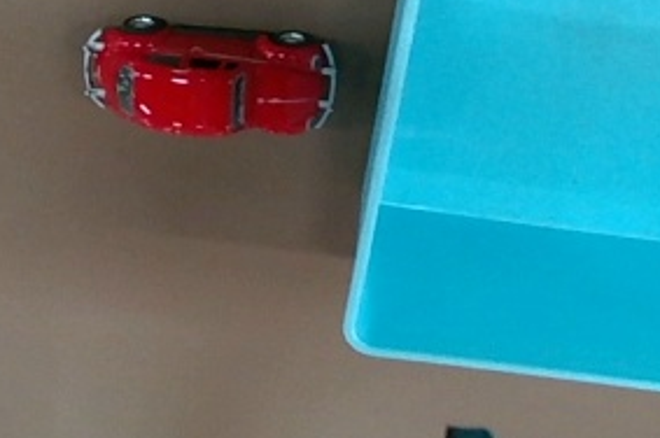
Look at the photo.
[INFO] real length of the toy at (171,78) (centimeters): 11
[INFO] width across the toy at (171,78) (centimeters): 5
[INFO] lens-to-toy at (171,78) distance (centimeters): 39
